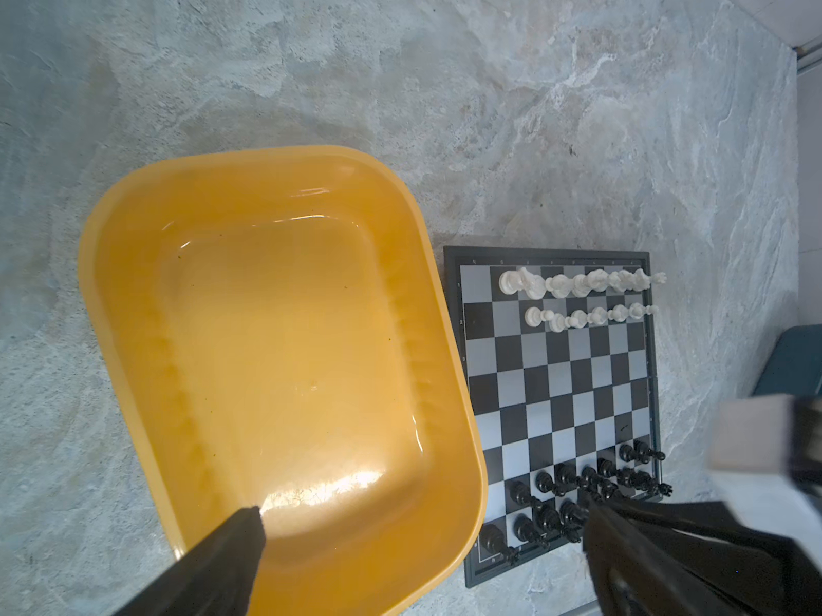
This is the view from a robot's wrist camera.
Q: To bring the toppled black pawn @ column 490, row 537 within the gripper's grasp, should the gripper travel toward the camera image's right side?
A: Yes.
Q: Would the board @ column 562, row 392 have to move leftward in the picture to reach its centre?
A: Yes.
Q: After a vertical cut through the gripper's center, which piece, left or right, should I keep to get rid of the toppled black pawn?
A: Left.
